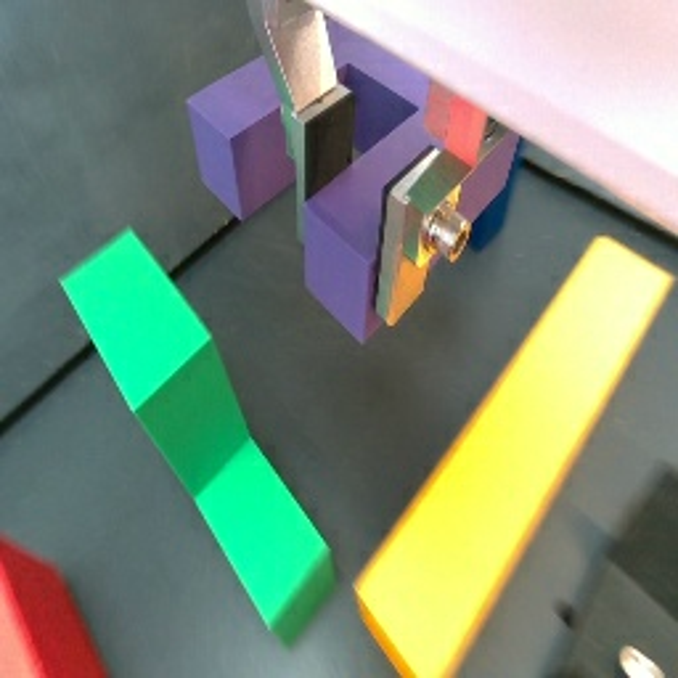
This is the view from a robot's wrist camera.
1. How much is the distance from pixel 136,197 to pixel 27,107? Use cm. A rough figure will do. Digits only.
7
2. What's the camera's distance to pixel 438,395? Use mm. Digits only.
235
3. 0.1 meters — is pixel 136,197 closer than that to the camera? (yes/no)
no
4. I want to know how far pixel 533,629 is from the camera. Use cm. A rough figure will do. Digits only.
18
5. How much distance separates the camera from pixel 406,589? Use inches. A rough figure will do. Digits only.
6
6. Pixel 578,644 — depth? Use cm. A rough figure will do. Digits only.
17
